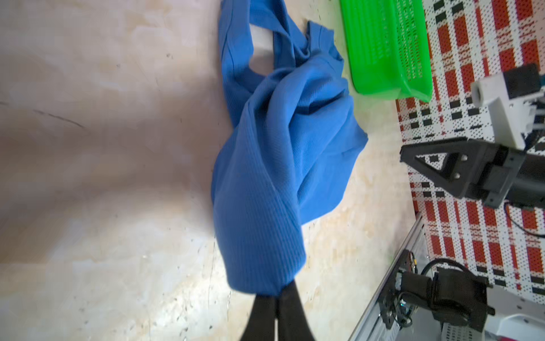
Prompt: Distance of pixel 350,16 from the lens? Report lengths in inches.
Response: Measured from the camera, pixel 350,16 is 15.2 in away.

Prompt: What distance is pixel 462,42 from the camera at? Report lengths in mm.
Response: The range from the camera to pixel 462,42 is 509 mm.

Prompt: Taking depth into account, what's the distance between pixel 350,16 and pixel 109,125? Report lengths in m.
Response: In the real scene, pixel 350,16 and pixel 109,125 are separated by 0.449 m, point to point.

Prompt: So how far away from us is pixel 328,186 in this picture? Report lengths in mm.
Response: The range from the camera to pixel 328,186 is 279 mm.

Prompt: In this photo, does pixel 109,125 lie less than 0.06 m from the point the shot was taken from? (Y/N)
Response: N

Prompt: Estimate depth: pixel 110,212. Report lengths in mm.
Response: The z-distance from the camera to pixel 110,212 is 139 mm.

